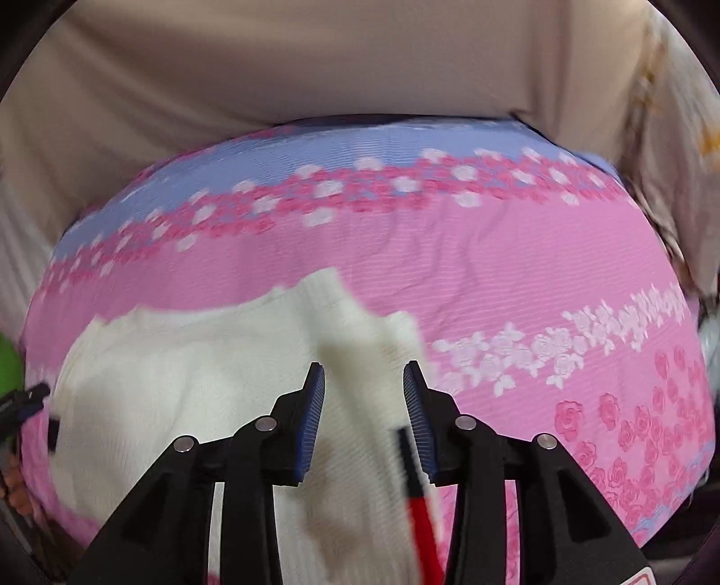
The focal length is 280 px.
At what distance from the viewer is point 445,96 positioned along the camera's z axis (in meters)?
0.394

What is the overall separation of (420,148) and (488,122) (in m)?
0.203

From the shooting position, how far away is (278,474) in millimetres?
62

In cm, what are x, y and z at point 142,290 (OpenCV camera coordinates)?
(-31.3, -1.8, 30.8)

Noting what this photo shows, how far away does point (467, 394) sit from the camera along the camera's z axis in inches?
8.71

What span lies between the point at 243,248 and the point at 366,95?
14.10 inches

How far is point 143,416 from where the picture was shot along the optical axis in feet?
0.667

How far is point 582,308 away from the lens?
0.253 m

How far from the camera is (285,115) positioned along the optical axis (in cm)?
47.5

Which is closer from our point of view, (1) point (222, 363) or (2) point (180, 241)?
(1) point (222, 363)

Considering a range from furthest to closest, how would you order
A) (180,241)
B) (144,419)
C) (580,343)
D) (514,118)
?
(514,118) > (180,241) > (580,343) > (144,419)

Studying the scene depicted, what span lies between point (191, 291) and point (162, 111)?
0.470 metres

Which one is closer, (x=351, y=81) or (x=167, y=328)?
(x=167, y=328)

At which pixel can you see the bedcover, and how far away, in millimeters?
[518, 279], 278 millimeters

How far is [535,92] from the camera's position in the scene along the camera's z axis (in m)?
0.343

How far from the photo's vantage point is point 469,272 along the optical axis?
11.26 inches

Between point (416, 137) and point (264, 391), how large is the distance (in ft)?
1.531

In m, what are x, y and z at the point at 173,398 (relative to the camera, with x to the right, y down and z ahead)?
(-0.176, 0.089, 0.204)
